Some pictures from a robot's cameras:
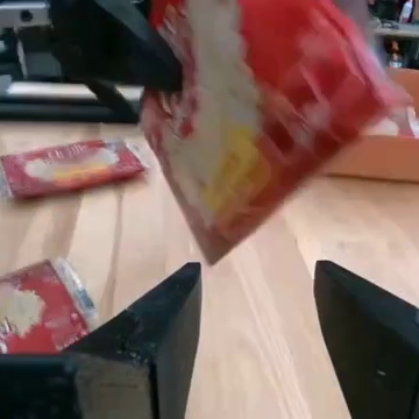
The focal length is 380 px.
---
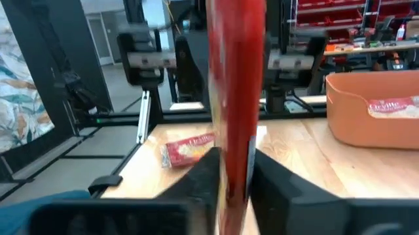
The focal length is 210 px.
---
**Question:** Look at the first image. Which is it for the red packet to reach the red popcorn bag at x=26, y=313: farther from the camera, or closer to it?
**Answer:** closer

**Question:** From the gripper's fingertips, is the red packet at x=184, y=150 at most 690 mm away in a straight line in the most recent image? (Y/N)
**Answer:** Y

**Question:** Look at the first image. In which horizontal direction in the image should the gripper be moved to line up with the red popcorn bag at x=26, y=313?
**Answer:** left

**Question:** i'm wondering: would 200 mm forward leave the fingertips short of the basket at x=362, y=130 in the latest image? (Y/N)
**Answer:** Y

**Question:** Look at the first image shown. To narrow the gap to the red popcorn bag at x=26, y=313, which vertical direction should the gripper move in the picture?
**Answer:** down

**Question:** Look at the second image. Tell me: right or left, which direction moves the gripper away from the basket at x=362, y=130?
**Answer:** left

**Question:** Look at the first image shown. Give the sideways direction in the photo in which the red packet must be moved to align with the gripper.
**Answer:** right

